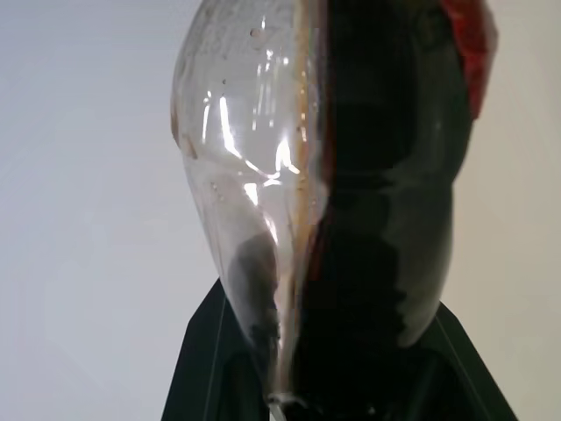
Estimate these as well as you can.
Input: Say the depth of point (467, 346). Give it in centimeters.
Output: 6.9
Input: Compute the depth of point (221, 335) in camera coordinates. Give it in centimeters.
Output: 6.7
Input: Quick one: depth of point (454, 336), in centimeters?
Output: 7.0
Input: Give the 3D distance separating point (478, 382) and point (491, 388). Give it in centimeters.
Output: 0.2
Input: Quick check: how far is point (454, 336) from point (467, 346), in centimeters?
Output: 0.3
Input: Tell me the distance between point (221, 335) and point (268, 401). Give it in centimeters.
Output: 1.5
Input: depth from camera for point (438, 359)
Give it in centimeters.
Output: 6.7
